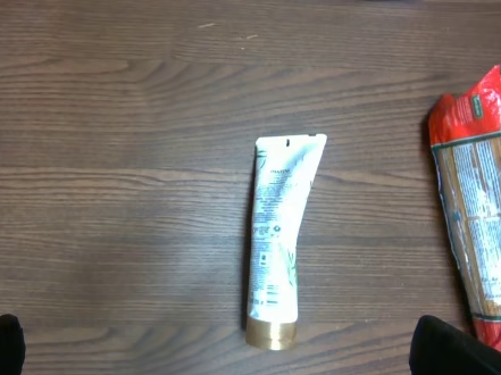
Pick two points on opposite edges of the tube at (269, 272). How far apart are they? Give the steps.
True size ≈ 20.9 cm
Edges: (258, 346), (292, 135)
Apparent size = √((292 - 258)² + (346 - 135)²) = 214 px
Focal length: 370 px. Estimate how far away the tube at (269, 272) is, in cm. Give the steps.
Distance = focal length × true size / apparent size = 370 × 20.9 / 214 = 36.1 cm
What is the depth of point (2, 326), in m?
0.088
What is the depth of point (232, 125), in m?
0.405
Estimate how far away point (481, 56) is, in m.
0.444
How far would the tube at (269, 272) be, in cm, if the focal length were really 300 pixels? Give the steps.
Distance = focal length × true size / apparent size = 300 × 20.9 / 214 = 29.3 cm
